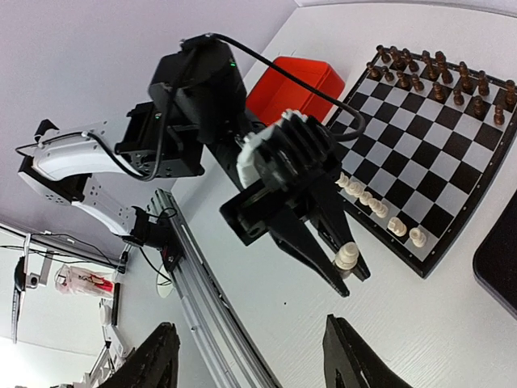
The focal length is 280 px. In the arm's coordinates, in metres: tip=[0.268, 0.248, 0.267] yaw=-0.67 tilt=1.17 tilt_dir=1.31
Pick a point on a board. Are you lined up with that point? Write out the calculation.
Board: pixel (426, 158)
Spot straight below the gripper: (412, 325)
Error right in the picture ≈ 0.074 m
Error up in the picture ≈ 0.193 m
Picture right, in the arm's axes = (cos(yaw), sin(yaw)) = (cos(-0.67), sin(-0.67)) = (0.784, -0.621)
Picture up, in the arm's axes = (-sin(yaw), cos(yaw)) = (0.621, 0.784)
Move = error right × picture right + error up × picture up = 0.074 × (0.784, -0.621) + 0.193 × (0.621, 0.784) = (0.178, 0.105) m
Goal = tip + move = (0.268, 0.248) + (0.178, 0.105) = (0.446, 0.353) m
Length of the move = √(0.178² + 0.105²) = 0.207 m
Lined up (within 0.02 m)? 0.207 ≥ 0.02, so no
